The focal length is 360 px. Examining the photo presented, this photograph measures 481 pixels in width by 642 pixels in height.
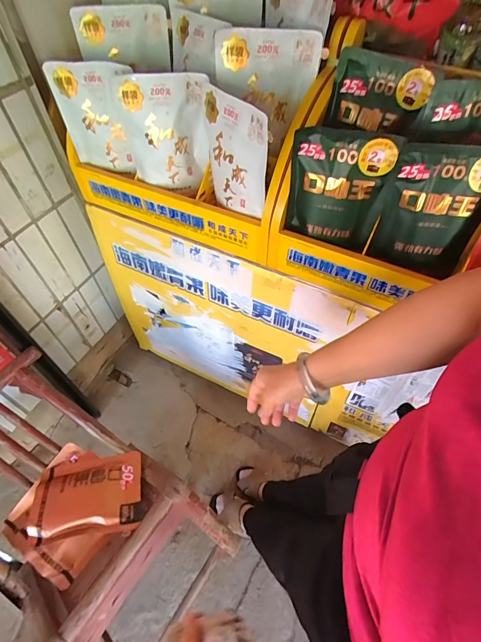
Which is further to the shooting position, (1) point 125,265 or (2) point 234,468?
(2) point 234,468

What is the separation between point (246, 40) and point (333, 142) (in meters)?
0.256

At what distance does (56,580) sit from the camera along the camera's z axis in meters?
0.742

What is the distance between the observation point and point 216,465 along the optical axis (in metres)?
1.195

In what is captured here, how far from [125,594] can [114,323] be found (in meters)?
0.846

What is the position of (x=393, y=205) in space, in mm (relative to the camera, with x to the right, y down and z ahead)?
(241, -182, 562)

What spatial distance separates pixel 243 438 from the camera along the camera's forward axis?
121.6 centimetres

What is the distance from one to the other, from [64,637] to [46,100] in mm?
1041

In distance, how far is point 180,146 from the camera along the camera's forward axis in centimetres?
71.0

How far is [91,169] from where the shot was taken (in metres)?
0.816

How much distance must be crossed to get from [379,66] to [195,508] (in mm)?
905

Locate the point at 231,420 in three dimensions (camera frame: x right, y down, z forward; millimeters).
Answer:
(-33, 356, 1279)

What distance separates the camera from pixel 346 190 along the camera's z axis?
1.854 ft

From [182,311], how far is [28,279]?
41.8cm

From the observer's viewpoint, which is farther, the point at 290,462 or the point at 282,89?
the point at 290,462

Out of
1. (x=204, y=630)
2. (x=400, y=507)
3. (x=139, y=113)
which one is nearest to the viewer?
(x=400, y=507)

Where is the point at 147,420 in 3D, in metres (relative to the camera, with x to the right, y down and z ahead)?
(-0.334, 0.356, 1.279)

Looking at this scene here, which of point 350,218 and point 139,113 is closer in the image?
point 350,218

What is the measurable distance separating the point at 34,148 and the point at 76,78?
0.243 meters

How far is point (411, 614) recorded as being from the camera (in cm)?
17.0

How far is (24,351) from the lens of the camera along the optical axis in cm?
90.2

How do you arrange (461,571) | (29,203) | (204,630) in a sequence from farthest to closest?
(29,203) > (204,630) > (461,571)

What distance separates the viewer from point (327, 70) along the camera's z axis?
63.1cm
